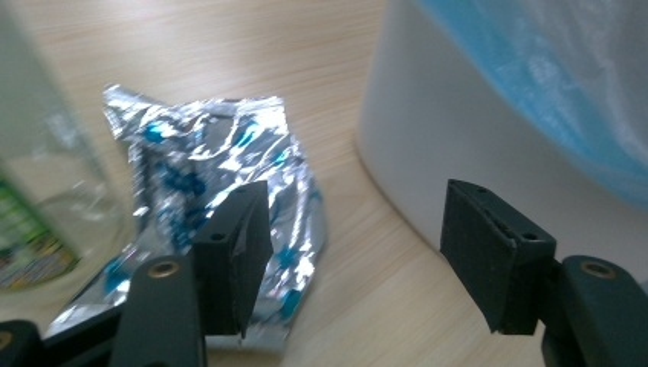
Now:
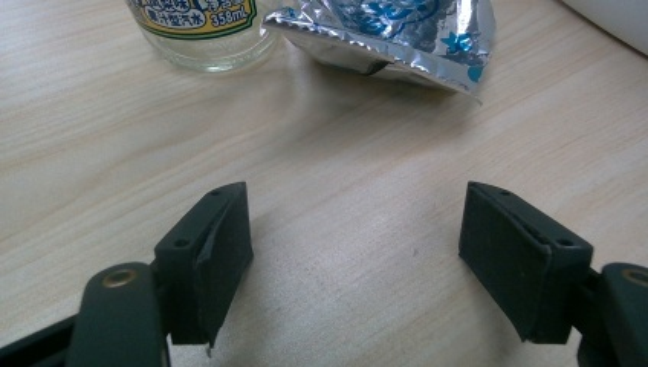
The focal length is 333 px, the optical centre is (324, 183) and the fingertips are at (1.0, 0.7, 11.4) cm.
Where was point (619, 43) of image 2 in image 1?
[424, 242]
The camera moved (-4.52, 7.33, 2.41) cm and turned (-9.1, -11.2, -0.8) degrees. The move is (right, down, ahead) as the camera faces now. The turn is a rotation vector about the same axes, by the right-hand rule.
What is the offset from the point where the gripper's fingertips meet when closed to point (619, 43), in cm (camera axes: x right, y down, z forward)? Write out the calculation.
Match in image 1: (424, 242)
Lens distortion: small
Without the rotation = (424, 242) rotated by (9.1, 11.2, 0.8) degrees = (498, 193)
Disparity in y = 193 - 43 = 150 px
Pixels from centre = 193 - 183 = 10 px
Depth = (focal length · move down - pixels from centre · move ahead) / disparity = (333 · 7.33 - 10 · 2.41) / 150 = (2440.89 - 24.1) / 150 = 2416.79 / 150 = 16.1 cm
Right of the camera = (x - centre x) · depth / focal length = (619 - 324) · 16.1 / 333 = 14.3 cm
Down from the camera = (y - centre y) · depth / focal length = (43 - 183) · 16.1 / 333 = -6.8 cm
Offset = (right, down, depth) - fingertips = (14.3, -6.8, 16.1) - (1.0, 0.7, 11.4) = (13.3, -7.5, 4.7) cm
Would the fingertips close on that exact spot? no
